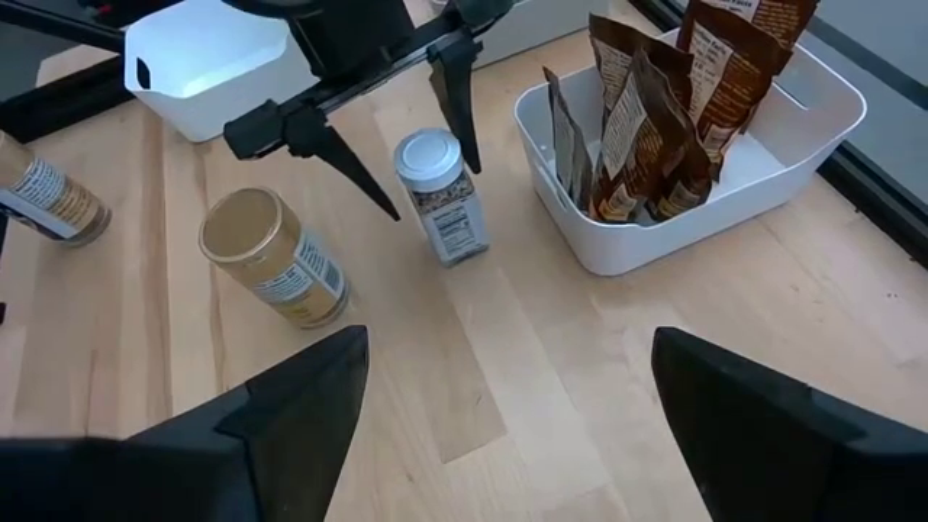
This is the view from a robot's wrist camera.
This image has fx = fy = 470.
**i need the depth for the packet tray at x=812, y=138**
32.8 cm.

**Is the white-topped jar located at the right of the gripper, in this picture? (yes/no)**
No.

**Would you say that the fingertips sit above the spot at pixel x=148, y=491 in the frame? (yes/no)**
Yes.

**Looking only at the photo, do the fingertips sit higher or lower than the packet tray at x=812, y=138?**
Lower.

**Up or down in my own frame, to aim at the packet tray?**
Up.

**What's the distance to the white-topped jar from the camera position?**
30.2 cm.

